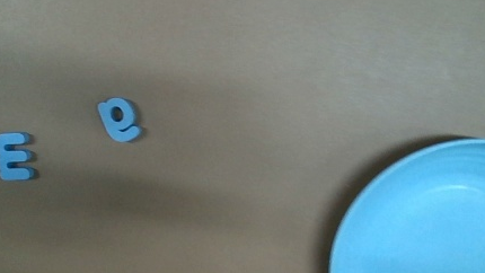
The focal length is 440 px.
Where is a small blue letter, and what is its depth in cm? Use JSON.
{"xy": [8, 157], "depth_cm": 33.0}
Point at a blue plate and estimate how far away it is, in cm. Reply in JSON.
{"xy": [459, 254], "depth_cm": 34.0}
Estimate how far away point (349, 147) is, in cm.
32.8
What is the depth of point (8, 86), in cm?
32.5
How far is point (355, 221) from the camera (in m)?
0.33
